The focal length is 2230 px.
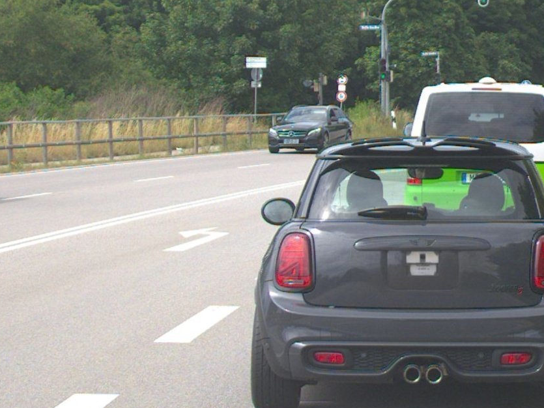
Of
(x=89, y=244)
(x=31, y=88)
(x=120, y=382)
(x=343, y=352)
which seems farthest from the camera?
(x=31, y=88)

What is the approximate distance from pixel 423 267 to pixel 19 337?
5635 millimetres

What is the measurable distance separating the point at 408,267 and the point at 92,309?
7.82 metres

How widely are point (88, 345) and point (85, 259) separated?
8732 mm

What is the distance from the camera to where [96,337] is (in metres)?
15.8

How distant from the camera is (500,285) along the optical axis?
1034 cm

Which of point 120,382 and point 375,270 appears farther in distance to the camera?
point 120,382

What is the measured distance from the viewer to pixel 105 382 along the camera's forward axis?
13.1 metres

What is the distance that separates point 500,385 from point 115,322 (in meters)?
6.66

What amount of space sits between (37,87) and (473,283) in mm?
67974

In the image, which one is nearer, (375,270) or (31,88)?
(375,270)

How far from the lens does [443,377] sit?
11.0 m

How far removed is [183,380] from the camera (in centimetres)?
1300

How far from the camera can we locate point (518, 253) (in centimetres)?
1043

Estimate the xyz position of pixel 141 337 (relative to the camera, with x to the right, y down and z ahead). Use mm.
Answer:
(-913, 925, 15624)

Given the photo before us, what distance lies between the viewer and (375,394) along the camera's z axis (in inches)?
416

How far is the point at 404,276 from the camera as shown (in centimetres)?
1061

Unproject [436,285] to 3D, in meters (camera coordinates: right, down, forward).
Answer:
(0.78, 0.38, 10.61)

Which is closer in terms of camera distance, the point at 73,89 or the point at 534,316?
the point at 534,316

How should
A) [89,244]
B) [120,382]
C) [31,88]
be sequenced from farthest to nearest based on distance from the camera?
[31,88] → [89,244] → [120,382]

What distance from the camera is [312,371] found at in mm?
10553

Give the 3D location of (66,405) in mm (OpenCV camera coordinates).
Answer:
(-1085, 1058, 11900)

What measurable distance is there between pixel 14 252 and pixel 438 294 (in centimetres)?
1484
